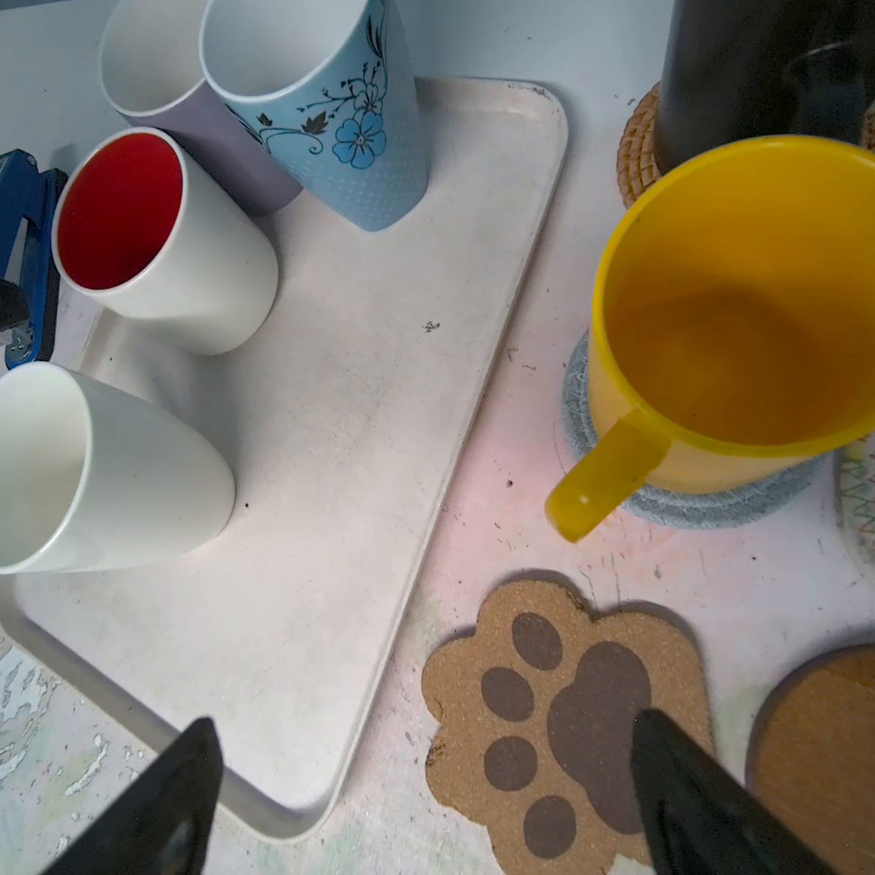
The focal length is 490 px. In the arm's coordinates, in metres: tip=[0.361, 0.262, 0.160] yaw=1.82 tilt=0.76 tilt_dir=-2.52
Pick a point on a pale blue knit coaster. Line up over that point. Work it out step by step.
Pale blue knit coaster: at (694, 507)
Where the gripper would land: (516, 648)
Gap right in the picture: about 0.079 m
Gap up in the picture: about 0.055 m
Picture right, in the arm's axes = (cos(yaw), sin(yaw)) = (cos(1.82), sin(1.82)) = (-0.247, 0.969)
Picture up, in the arm's axes = (-sin(yaw), cos(yaw)) = (-0.969, -0.247)
Move = gap right * picture right + gap up * picture up = 0.079 * (-0.247, 0.969) + 0.055 * (-0.969, -0.247) = (-0.073, 0.063) m
New position = tip + move = (0.361, 0.262) + (-0.073, 0.063) = (0.288, 0.325) m
Distance to move = sqrt((-0.073)^2 + 0.063^2) = 0.096 m
Lined up before the move (within 0.02 m)? 0.096 >= 0.02, so no
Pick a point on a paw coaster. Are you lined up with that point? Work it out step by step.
Paw coaster: at (564, 704)
Where the gripper would land: (516, 648)
Gap right in the picture: about 0.019 m
Gap up in the picture: about -0.021 m
Picture right, in the arm's axes = (cos(yaw), sin(yaw)) = (cos(1.82), sin(1.82)) = (-0.247, 0.969)
Picture up, in the arm's axes = (-sin(yaw), cos(yaw)) = (-0.969, -0.247)
Move = gap right * picture right + gap up * picture up = 0.019 * (-0.247, 0.969) + (-0.021) * (-0.969, -0.247) = (0.016, 0.024) m
New position = tip + move = (0.361, 0.262) + (0.016, 0.024) = (0.377, 0.286) m
Distance to move = sqrt(0.016^2 + 0.024^2) = 0.029 m
Lined up (within 0.02 m)? 0.029 >= 0.02, so no
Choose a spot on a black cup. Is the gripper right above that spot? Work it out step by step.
Black cup: at (771, 75)
Where the gripper would land: (516, 648)
Gap right in the picture: about 0.102 m
Gap up in the picture: about 0.178 m
Picture right, in the arm's axes = (cos(yaw), sin(yaw)) = (cos(1.82), sin(1.82)) = (-0.247, 0.969)
Picture up, in the arm's axes = (-sin(yaw), cos(yaw)) = (-0.969, -0.247)
Move = gap right * picture right + gap up * picture up = 0.102 * (-0.247, 0.969) + 0.178 * (-0.969, -0.247) = (-0.198, 0.055) m
New position = tip + move = (0.361, 0.262) + (-0.198, 0.055) = (0.163, 0.317) m
Distance to move = sqrt((-0.198)^2 + 0.055^2) = 0.205 m
Lined up (within 0.02 m)? 0.205 >= 0.02, so no
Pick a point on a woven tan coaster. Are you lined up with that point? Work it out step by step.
Woven tan coaster: at (637, 152)
Where the gripper would land: (516, 648)
Gap right in the picture: about 0.072 m
Gap up in the picture: about 0.223 m
Picture right, in the arm's axes = (cos(yaw), sin(yaw)) = (cos(1.82), sin(1.82)) = (-0.247, 0.969)
Picture up, in the arm's axes = (-sin(yaw), cos(yaw)) = (-0.969, -0.247)
Move = gap right * picture right + gap up * picture up = 0.072 * (-0.247, 0.969) + 0.223 * (-0.969, -0.247) = (-0.234, 0.015) m
New position = tip + move = (0.361, 0.262) + (-0.234, 0.015) = (0.127, 0.277) m
Distance to move = sqrt((-0.234)^2 + 0.015^2) = 0.234 m
Lined up (within 0.02 m)? 0.234 >= 0.02, so no
